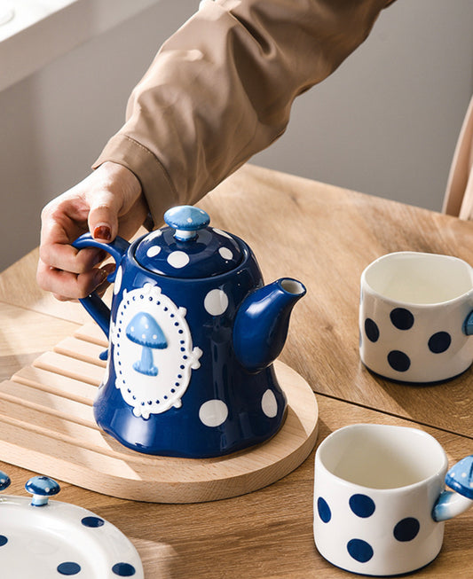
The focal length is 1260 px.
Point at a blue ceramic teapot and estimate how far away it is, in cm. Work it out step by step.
Pixel: (190, 340)
Endpoints: (181, 206), (199, 457)
Size in the image = sqrt((199 - 181)^2 + (457 - 206)^2) = 252 px
Real size: about 18.5 cm
Distance = focal length * real size / size in the image = 1260 * 18.5 / 252 = 92.5 cm
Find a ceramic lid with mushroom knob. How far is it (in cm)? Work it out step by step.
Pixel: (188, 246)
Endpoints: (138, 244), (241, 250)
Size in the image = sqrt((241 - 138)^2 + (250 - 244)^2) = 103 px
Real size: about 7.6 cm
Distance = focal length * real size / size in the image = 1260 * 7.6 / 103 = 93.0 cm
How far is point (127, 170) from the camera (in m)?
1.12
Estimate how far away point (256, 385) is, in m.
0.94
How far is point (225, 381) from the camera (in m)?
0.93
